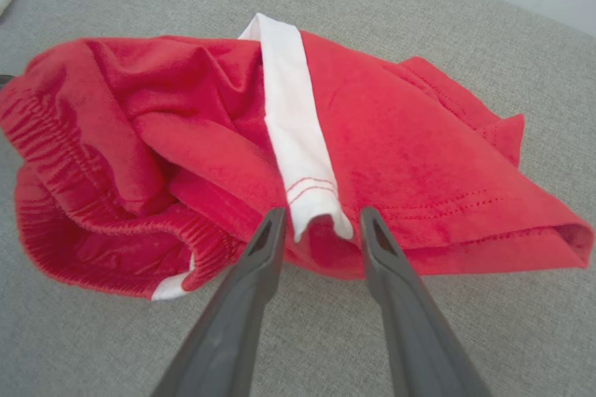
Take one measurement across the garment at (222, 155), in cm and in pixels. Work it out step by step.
Actual span ≈ 22.3 cm
Opposite edges: (19, 171), (521, 133)
Span in the image = √((521 - 19)² + (171 - 133)²) = 503 px
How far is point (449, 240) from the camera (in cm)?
11.2
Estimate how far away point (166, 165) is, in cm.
12.2
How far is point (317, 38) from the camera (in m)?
0.16
